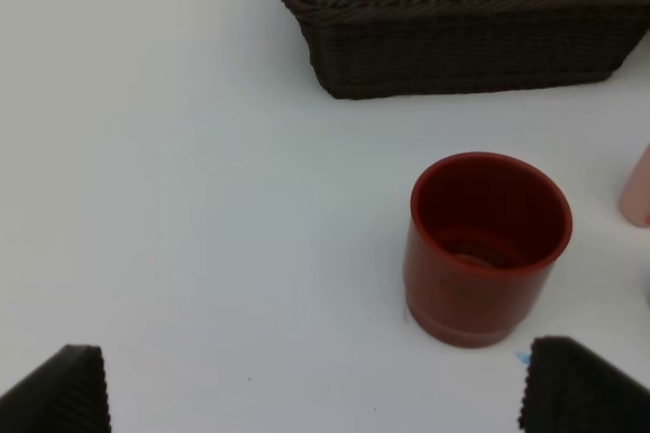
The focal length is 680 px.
<question>Is the target, the red cup, left or right of where the fingers are?
A: left B: right</question>
<answer>B</answer>
<question>Need the left-right offset of the dark basket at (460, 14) wrt the fingertips.
A: 0.11 metres right B: 0.11 metres left</question>
<answer>A</answer>
<question>In the approach direction, what's the distance between the fingertips and the red cup?
A: 0.29 metres B: 0.19 metres</question>
<answer>A</answer>
<question>How far in front of the tool tip does the dark basket sit along the approach axis, ignoring sideways offset?
A: 0.79 metres B: 3.27 metres C: 1.61 metres D: 0.39 metres</question>
<answer>D</answer>
